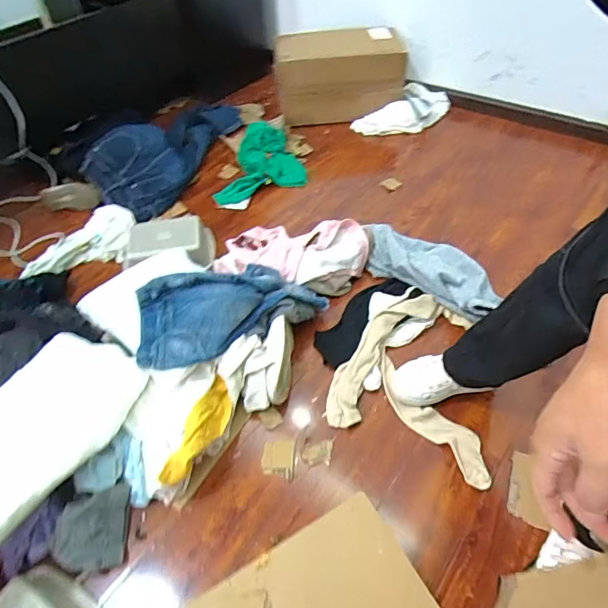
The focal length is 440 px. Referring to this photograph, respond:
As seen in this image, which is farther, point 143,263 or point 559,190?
point 559,190

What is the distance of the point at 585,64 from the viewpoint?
1.53m

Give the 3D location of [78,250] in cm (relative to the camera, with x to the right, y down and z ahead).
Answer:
(-69.5, -16.5, 134.3)

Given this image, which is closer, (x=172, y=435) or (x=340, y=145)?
(x=172, y=435)

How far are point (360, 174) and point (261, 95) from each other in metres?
0.79

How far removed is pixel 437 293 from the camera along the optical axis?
1.09 meters

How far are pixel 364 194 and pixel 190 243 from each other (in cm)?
59.5

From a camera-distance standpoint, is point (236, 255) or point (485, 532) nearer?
point (485, 532)

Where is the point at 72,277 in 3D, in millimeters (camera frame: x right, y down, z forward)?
(-696, -78, 1311)

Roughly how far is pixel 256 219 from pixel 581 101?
1270 millimetres

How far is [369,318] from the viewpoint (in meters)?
1.06

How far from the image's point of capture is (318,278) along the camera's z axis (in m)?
1.15

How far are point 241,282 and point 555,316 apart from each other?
2.082 ft

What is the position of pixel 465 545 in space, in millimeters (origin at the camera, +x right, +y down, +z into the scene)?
(286, 426, 770)

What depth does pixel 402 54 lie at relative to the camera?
171.3 centimetres

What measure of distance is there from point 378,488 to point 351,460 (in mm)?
73

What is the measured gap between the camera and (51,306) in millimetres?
1085

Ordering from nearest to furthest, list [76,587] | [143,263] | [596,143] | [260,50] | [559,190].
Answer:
[76,587] → [143,263] → [559,190] → [596,143] → [260,50]

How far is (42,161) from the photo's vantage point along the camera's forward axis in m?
1.62

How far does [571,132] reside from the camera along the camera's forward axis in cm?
167.1

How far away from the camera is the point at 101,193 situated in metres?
1.56

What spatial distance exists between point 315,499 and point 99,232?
103.8cm

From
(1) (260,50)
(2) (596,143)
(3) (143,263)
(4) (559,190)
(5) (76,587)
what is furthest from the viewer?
(1) (260,50)
